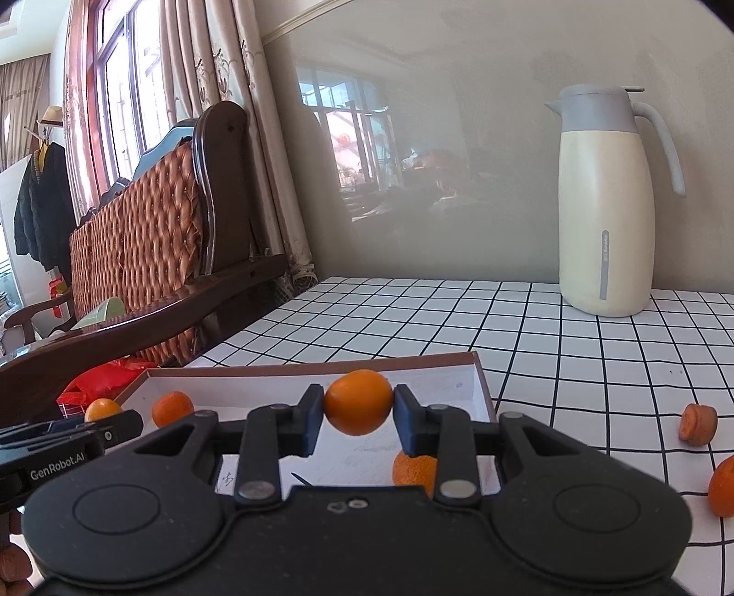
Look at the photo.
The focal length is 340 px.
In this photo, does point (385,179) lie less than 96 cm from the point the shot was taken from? yes
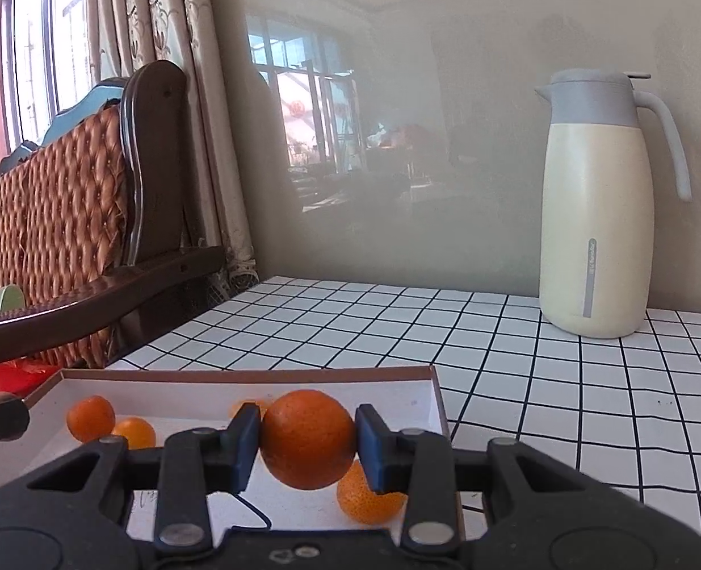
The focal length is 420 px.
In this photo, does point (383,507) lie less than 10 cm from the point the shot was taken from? no
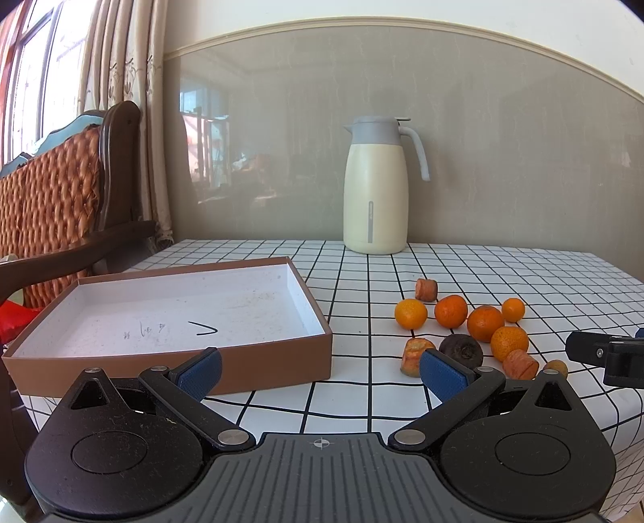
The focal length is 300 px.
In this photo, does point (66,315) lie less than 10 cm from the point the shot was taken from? no
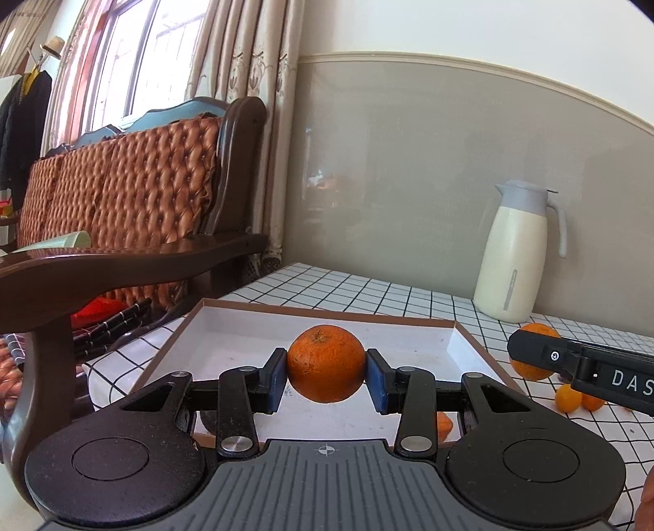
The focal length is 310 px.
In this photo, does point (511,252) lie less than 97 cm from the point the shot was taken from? yes
